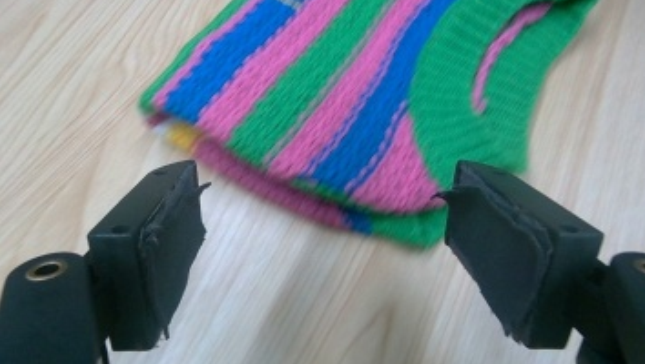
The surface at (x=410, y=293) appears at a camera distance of 126 millimetres.
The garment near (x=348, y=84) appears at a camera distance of 146 millimetres.
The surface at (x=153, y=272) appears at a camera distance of 72 millimetres.
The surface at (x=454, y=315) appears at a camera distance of 123 millimetres.
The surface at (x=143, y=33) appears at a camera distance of 199 millimetres.
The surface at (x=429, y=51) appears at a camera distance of 156 millimetres.
